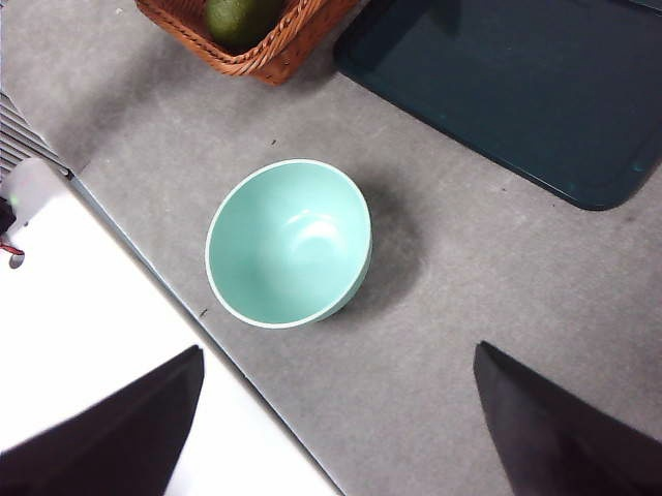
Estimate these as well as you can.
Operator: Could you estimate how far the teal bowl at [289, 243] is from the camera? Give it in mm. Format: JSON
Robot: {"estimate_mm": 368}
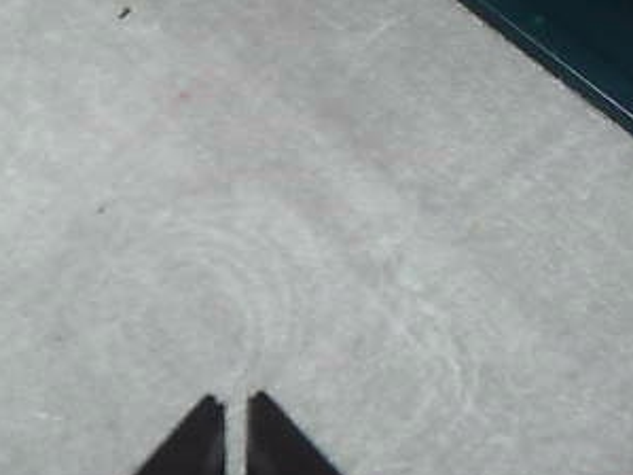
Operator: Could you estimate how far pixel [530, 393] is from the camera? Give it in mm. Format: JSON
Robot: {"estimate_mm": 287}
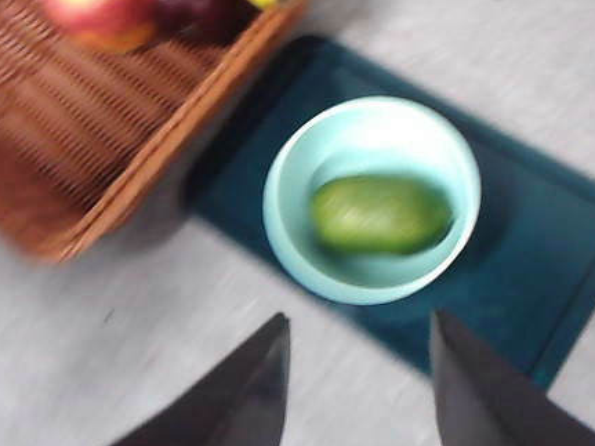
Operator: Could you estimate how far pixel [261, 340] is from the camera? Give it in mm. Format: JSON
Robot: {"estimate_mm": 111}
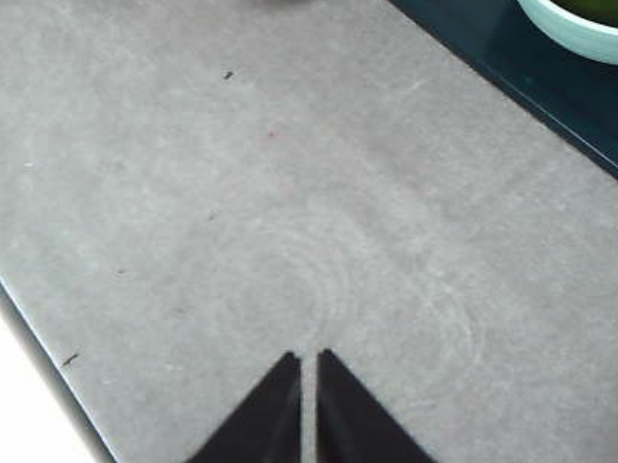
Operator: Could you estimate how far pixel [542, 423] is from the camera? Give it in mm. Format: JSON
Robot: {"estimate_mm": 271}
